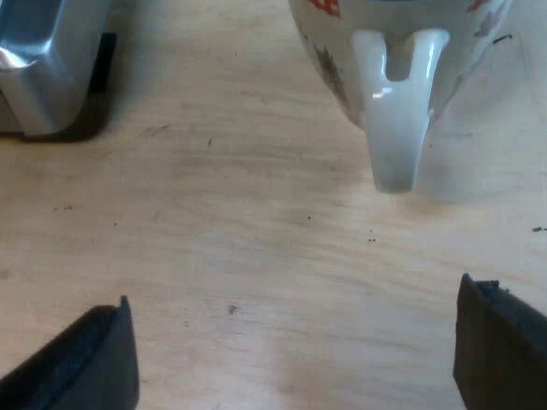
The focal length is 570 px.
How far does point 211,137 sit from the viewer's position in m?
0.272

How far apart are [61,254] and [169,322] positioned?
0.205ft

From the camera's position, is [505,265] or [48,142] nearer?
[505,265]

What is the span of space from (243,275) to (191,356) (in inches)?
1.53

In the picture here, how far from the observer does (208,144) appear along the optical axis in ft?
0.890

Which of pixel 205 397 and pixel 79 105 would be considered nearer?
pixel 205 397

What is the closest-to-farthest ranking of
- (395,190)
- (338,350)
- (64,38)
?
(395,190), (338,350), (64,38)

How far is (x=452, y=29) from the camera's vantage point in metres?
0.173

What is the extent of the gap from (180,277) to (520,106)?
0.545 feet

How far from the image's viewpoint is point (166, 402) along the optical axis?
0.734 feet

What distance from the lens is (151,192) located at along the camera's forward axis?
0.870 feet

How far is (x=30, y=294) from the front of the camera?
0.253 meters

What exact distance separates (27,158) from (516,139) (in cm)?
22.8

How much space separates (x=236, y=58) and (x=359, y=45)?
12.6 cm

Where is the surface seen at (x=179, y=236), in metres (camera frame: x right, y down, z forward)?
(-0.042, 0.014, 0.254)

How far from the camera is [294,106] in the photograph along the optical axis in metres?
0.272

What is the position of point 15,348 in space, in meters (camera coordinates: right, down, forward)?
(-0.109, 0.061, 0.244)

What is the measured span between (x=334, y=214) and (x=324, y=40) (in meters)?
0.082

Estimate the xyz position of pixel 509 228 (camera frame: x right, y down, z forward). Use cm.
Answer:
(9.5, 1.0, 23.1)

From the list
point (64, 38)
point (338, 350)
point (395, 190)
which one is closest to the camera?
point (395, 190)

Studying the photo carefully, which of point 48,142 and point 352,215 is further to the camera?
point 48,142

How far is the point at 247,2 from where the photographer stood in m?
0.302

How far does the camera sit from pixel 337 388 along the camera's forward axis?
21.5 centimetres
